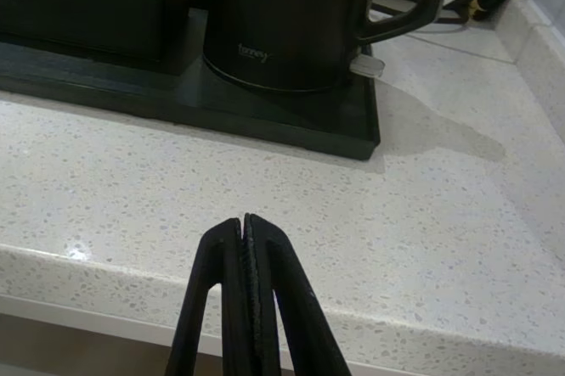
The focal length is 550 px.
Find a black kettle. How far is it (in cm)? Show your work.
Location: (292, 25)
Edge pixels: (207, 21), (432, 21)
Span in pixels = 432 - 207 = 225 px
True span ≈ 17.9 cm
Depth = focal length · true span / span in pixels = 550 · 17.9 / 225 = 43.8 cm
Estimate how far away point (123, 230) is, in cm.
31.5
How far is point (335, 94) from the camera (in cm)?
45.9
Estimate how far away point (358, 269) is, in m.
0.317
